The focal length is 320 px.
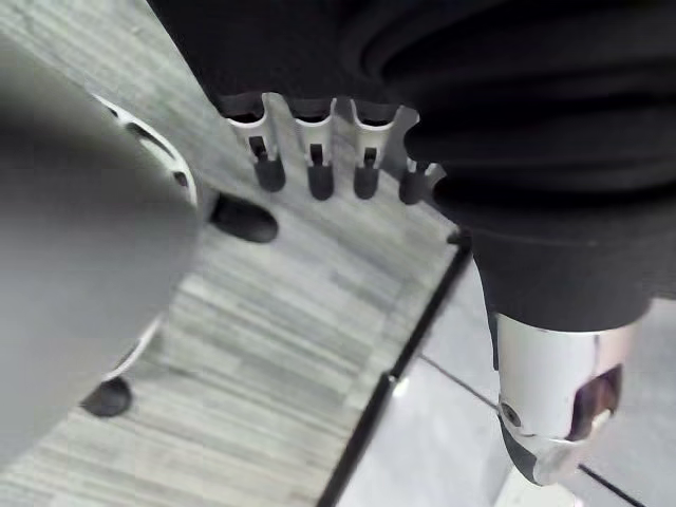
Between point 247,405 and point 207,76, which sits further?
point 247,405

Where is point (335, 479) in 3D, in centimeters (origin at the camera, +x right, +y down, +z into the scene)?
(-2.7, 46.9, 69.5)

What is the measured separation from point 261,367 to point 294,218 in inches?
11.78

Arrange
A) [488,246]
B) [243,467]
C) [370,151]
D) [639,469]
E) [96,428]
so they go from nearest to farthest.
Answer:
[488,246] < [370,151] < [639,469] < [96,428] < [243,467]

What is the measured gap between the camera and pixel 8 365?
89 mm

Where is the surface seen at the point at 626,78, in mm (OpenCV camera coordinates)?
(35, -23, 39)

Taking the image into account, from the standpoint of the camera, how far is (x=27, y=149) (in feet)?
0.276

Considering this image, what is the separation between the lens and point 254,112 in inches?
4.57

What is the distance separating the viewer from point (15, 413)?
0.329 feet

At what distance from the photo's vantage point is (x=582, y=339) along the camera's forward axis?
62 millimetres

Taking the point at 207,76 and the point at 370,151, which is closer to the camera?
the point at 207,76

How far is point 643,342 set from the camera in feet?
1.213

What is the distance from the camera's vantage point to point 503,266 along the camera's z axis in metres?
0.062

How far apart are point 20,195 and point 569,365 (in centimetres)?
13.9

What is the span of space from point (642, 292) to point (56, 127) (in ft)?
0.492

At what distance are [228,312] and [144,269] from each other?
49.3 centimetres

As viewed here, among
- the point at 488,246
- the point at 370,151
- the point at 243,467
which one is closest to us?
the point at 488,246

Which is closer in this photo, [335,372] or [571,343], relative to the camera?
[571,343]

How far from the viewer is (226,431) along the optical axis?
0.614 meters

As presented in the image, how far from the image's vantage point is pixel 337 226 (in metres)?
0.650

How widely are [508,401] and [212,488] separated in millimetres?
729

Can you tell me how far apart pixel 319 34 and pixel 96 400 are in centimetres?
64.0

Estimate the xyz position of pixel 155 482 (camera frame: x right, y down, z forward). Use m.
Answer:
(-0.351, 0.398, 0.578)
